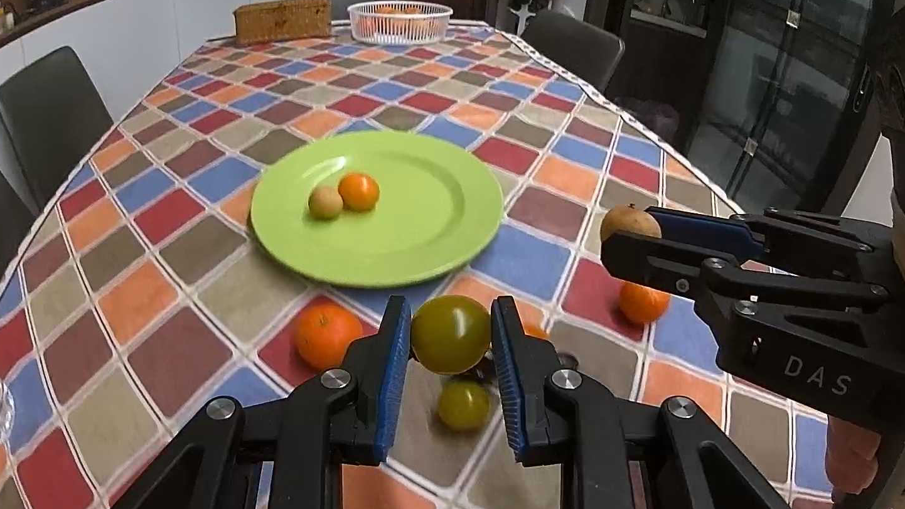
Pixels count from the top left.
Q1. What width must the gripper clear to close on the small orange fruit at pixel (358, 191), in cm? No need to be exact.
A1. ~4 cm

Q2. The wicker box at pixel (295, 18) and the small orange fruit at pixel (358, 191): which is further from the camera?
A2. the wicker box

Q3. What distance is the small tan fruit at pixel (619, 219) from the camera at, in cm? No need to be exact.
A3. ~15 cm

